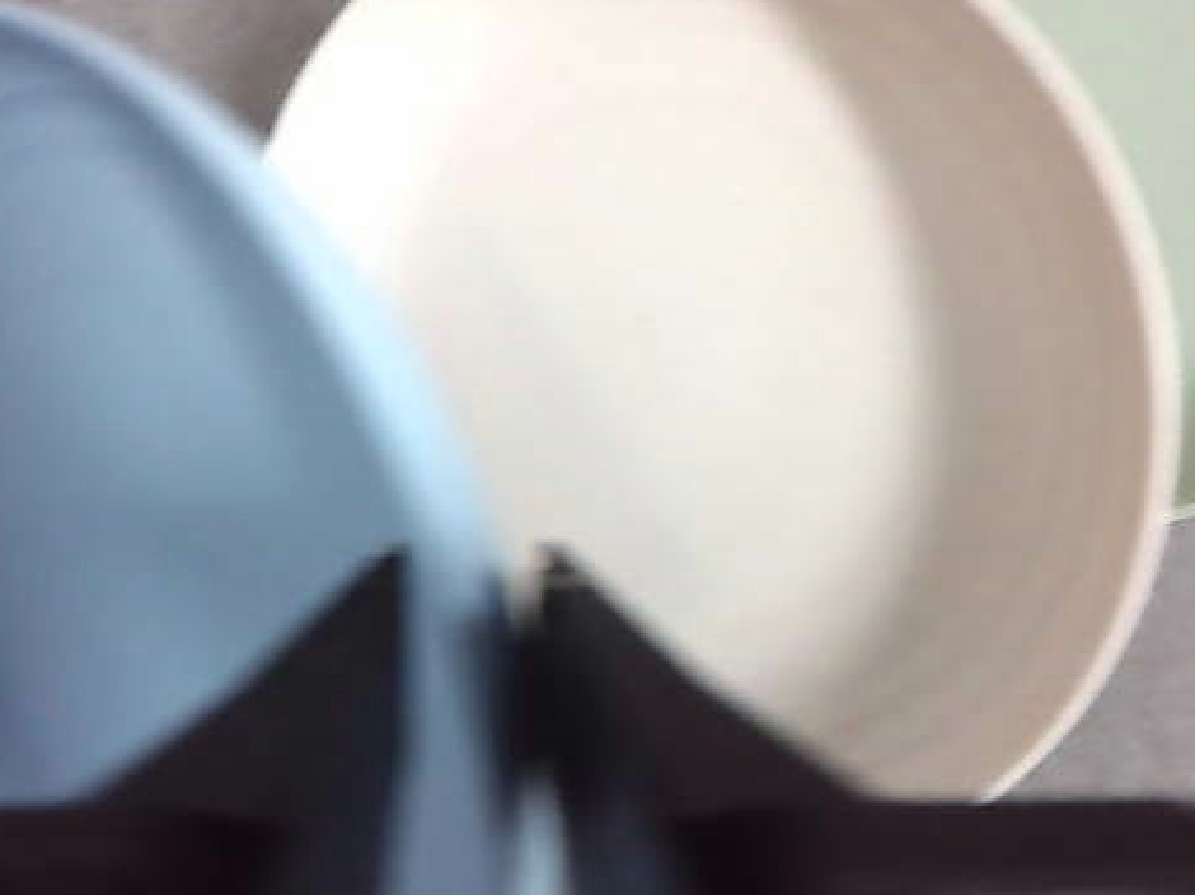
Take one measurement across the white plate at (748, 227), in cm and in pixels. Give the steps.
Real size ≈ 18.5 cm
Edge pixels: (352, 5), (1160, 535)
Size in pixels = √((1160 - 352)² + (535 - 5)²) = 966 px
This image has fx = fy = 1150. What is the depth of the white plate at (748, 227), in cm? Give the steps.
Distance = focal length × real size / size in pixels = 1150 × 18.5 / 966 = 22.0 cm
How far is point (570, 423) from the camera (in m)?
0.267
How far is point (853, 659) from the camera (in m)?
0.227
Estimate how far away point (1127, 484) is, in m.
0.185
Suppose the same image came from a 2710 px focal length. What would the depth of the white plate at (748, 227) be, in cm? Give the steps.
Distance = focal length × real size / size in pixels = 2710 × 18.5 / 966 = 51.9 cm
